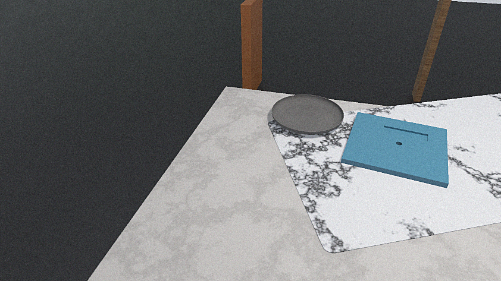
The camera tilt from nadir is 54°.
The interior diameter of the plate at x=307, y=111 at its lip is 13.9 cm.
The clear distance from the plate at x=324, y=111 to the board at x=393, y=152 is 2.1 cm.
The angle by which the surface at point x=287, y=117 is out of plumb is 90°.
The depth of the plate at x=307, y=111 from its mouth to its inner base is 1.5 cm.
